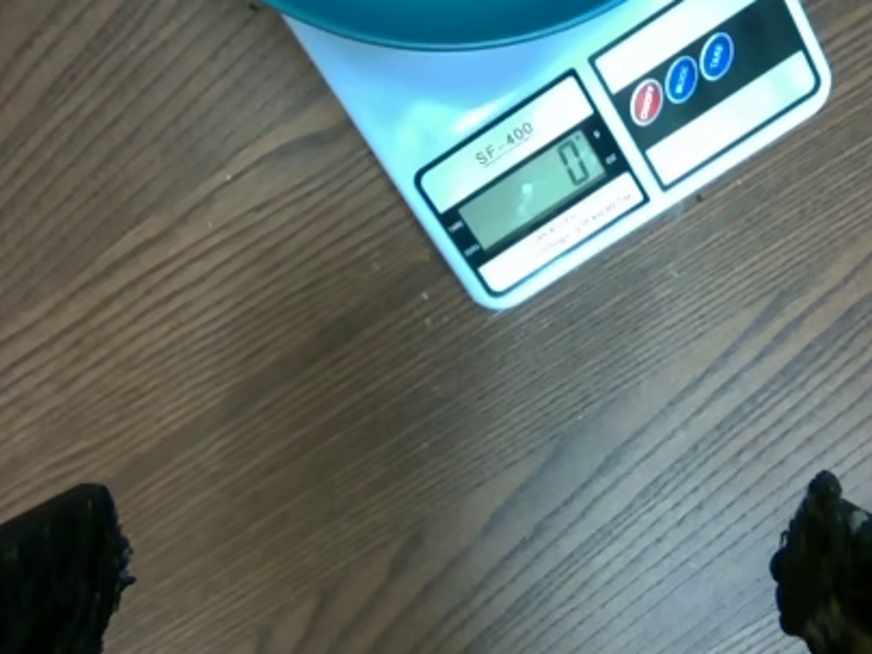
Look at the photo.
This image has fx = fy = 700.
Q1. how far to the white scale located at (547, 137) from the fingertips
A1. 17.7 cm.

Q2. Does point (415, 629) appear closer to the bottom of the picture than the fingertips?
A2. Yes.

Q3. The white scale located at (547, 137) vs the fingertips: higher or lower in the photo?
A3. Higher.

